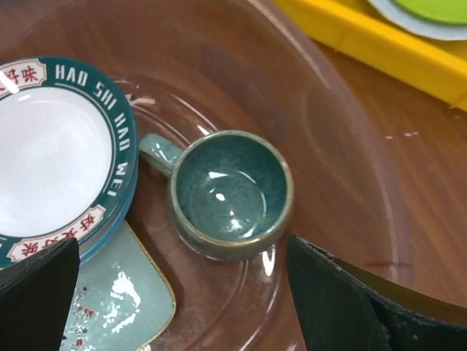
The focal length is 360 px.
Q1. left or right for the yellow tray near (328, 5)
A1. right

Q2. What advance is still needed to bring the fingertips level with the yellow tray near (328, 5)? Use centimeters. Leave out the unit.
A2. 25.9

